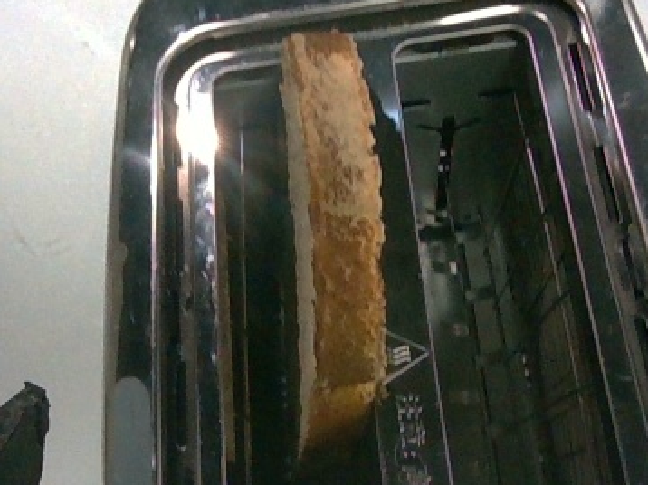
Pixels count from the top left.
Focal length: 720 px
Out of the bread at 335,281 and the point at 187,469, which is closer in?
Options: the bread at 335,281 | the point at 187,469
the bread at 335,281

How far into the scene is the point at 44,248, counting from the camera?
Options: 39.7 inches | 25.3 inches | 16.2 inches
16.2 inches

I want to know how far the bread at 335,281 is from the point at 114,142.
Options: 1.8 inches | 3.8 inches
3.8 inches

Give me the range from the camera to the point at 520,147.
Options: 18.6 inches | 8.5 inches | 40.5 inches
8.5 inches

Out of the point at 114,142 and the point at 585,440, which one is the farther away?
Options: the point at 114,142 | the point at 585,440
the point at 114,142

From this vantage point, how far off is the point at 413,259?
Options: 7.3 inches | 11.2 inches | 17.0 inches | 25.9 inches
7.3 inches

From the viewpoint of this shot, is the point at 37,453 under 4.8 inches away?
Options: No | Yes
Yes

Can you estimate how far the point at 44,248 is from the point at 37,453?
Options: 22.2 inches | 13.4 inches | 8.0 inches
13.4 inches

